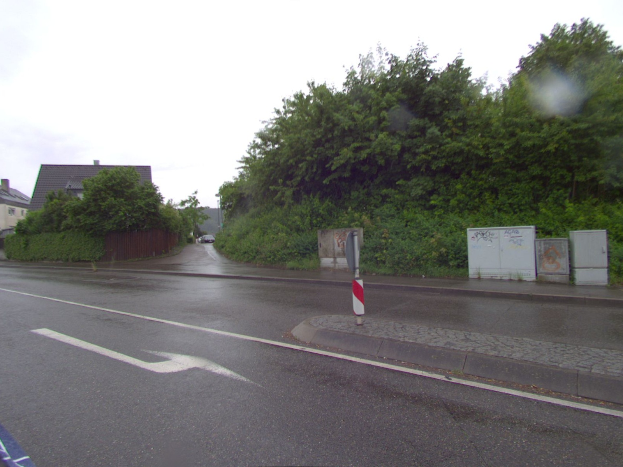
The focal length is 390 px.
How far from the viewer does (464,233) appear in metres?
13.9

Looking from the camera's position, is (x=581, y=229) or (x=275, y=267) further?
(x=275, y=267)

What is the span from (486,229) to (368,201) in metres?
5.73

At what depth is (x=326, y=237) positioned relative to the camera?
15.6 m

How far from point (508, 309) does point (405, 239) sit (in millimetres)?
4090

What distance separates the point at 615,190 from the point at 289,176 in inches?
533

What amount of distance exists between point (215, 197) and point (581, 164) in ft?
72.6

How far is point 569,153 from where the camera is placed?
13.6m

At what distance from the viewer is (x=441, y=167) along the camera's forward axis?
1559 centimetres

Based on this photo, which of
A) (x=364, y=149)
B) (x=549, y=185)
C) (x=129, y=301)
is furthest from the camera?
(x=364, y=149)

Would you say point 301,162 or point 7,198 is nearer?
point 301,162

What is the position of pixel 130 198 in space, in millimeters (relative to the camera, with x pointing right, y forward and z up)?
(-10641, 22461, 1986)

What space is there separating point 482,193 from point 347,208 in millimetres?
5631

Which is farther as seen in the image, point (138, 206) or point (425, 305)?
point (138, 206)

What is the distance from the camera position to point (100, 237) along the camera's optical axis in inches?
879

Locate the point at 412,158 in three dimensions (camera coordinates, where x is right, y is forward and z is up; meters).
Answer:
(4.06, 15.84, 2.94)

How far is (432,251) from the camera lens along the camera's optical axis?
13355mm

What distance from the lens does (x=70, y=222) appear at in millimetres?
23489

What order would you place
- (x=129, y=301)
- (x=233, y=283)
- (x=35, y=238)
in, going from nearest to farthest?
(x=129, y=301)
(x=233, y=283)
(x=35, y=238)

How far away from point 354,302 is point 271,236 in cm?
525

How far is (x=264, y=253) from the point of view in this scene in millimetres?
17327

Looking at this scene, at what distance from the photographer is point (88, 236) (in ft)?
73.4

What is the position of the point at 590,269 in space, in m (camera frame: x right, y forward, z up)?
(7.49, 10.71, -0.93)
